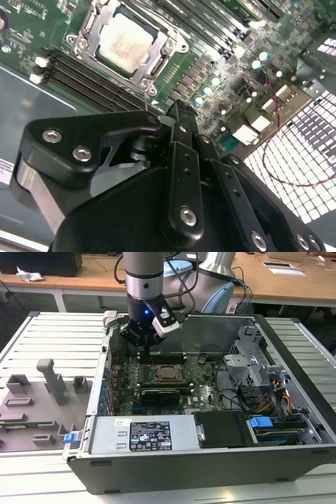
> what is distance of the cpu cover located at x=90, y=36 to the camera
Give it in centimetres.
19.2 centimetres
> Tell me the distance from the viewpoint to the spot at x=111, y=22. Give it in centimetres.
18.4 centimetres
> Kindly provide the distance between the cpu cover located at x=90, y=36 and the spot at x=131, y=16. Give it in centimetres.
4.3 centimetres
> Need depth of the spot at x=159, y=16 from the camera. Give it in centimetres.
18.5 centimetres
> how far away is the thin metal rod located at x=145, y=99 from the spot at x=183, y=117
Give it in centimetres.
10.2 centimetres
